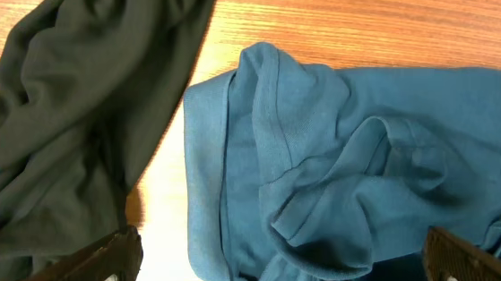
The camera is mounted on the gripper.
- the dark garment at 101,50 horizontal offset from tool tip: left: 14 centimeters
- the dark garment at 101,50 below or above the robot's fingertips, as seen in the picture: above
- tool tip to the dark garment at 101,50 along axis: 15 centimeters
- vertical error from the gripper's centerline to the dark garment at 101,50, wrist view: up: 4 centimeters
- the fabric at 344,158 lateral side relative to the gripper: right
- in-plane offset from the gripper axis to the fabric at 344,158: right: 5 centimeters, then down: 5 centimeters
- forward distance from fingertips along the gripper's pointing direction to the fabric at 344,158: 14 centimeters
